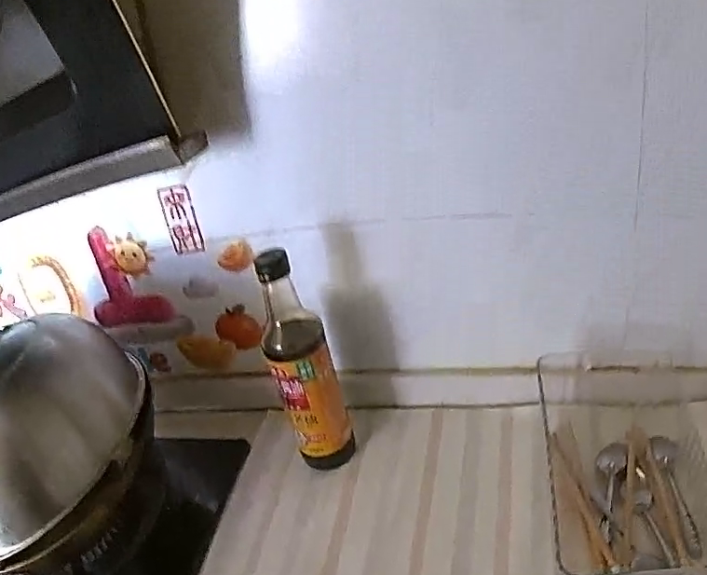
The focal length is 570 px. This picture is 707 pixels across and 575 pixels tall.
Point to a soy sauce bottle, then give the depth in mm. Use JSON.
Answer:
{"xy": [303, 381], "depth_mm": 528}

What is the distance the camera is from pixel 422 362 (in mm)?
630

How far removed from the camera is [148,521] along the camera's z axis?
1.669 ft

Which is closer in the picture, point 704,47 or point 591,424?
point 704,47

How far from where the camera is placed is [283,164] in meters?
0.54

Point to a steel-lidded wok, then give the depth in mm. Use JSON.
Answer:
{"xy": [23, 437], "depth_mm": 424}

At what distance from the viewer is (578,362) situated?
582mm

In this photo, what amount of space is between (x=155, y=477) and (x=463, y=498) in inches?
12.27

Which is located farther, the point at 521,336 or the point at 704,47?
the point at 521,336

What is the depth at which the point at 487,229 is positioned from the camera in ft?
1.74

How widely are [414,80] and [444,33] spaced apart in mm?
50

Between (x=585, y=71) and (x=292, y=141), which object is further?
(x=292, y=141)

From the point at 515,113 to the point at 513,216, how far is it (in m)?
0.10

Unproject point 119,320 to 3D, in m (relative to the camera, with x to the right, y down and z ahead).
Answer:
(-0.302, 0.027, 0.694)

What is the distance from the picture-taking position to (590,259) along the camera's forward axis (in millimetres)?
518

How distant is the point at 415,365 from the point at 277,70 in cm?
35.0

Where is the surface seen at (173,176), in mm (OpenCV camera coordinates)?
(-189, -120, 570)

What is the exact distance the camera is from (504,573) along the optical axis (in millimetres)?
435

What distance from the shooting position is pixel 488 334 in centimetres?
59.0
